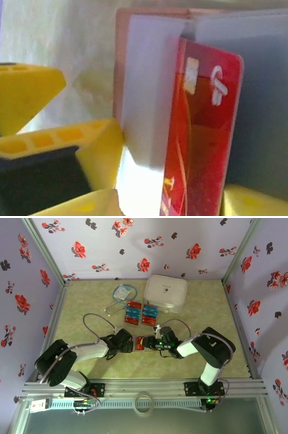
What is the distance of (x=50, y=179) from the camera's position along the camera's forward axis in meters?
0.13

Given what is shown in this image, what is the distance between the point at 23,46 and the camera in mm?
390

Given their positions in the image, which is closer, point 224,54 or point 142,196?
point 224,54

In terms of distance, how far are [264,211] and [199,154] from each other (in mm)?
25

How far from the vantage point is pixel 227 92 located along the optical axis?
0.08 meters

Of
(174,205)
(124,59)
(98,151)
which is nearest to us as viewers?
(174,205)

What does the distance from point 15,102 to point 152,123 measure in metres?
0.13

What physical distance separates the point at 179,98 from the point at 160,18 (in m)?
0.05

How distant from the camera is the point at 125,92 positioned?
0.17 metres

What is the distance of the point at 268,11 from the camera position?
0.10 m

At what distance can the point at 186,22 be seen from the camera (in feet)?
0.42

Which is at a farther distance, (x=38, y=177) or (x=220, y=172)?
(x=38, y=177)

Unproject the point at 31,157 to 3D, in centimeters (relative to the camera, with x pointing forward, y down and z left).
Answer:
(12.9, 1.8, 4.2)

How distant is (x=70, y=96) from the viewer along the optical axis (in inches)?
9.77

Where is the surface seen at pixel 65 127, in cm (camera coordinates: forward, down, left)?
(15.3, 0.9, 3.5)

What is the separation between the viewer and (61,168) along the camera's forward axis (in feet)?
0.43

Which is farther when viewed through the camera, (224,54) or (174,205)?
(174,205)

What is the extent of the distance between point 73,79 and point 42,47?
0.10 metres

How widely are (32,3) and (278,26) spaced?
32.4 centimetres

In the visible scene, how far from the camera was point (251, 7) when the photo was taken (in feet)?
0.34

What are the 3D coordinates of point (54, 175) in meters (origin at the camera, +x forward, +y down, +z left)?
(0.131, 0.026, 0.034)

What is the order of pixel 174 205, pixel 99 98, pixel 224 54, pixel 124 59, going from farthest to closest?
1. pixel 99 98
2. pixel 124 59
3. pixel 174 205
4. pixel 224 54

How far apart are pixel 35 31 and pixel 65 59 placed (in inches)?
4.23
